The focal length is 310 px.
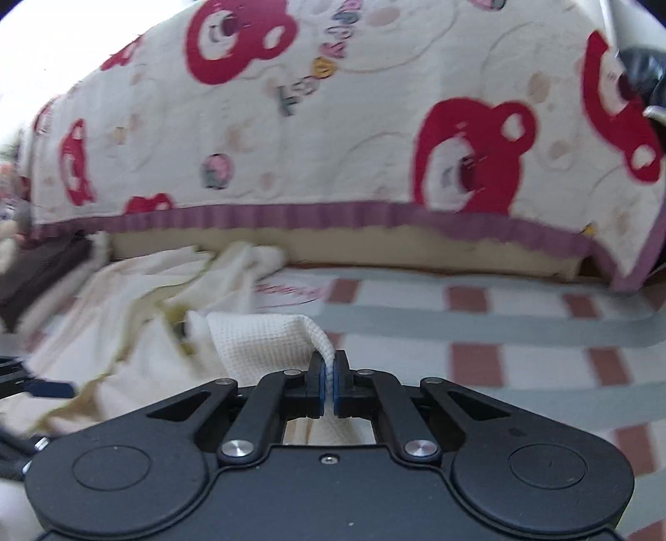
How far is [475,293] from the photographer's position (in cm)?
40.1

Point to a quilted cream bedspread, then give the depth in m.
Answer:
(333, 124), 0.417 m

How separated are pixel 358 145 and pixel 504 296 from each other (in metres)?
0.305

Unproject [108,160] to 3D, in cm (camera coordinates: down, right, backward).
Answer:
(-28.9, -52.2, -54.6)

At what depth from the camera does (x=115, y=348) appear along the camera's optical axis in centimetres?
34.7

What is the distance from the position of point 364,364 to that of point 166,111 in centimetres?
55.9

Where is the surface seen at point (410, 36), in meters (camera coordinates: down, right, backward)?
(-0.344, 0.114, -0.315)

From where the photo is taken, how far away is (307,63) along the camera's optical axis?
1.225 ft

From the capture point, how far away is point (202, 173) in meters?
0.515

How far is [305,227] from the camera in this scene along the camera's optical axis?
1.709 feet

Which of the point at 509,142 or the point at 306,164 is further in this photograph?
the point at 306,164

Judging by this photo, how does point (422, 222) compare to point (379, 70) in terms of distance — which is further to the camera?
point (422, 222)

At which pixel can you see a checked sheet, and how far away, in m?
(520, 333), 0.322 m

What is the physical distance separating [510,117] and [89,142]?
88.0 centimetres

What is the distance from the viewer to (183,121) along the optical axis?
0.466 meters

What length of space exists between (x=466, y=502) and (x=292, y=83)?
1.640ft

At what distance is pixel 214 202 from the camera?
0.541 metres

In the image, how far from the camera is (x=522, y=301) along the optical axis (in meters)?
0.370
